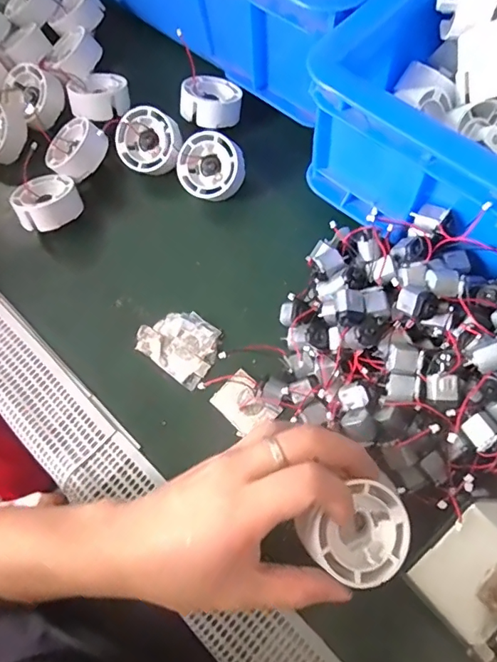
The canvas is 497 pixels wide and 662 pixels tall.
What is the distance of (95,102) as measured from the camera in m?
0.44

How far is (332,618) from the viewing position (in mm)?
421

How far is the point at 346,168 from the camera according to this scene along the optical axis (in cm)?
38.9

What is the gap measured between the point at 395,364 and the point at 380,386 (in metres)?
0.02

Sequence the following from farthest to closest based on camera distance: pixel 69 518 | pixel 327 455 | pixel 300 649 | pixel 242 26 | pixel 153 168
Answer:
pixel 153 168, pixel 242 26, pixel 300 649, pixel 69 518, pixel 327 455

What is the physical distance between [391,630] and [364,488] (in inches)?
8.11

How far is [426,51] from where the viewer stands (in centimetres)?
37.3

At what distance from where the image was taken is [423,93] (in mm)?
320

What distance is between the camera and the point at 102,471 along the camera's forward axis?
381 millimetres

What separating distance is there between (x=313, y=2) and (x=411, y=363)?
0.829 ft

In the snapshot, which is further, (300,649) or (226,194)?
(226,194)

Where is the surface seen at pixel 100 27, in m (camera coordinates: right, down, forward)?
(-0.148, -0.304, 0.491)

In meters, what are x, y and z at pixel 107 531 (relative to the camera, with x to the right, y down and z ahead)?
(-0.078, 0.111, 0.278)

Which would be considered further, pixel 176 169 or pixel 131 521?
pixel 176 169

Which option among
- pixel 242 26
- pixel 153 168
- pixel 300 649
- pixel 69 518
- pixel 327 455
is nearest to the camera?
pixel 327 455

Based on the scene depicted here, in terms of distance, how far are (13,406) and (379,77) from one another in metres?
0.39

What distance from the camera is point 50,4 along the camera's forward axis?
0.48 metres

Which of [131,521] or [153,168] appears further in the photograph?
[153,168]

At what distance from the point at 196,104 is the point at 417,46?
182mm

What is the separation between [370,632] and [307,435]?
249 mm

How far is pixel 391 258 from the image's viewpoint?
1.142 ft

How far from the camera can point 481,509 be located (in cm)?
27.8

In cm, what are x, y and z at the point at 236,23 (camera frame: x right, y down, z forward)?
(-1.0, -25.1, 39.9)
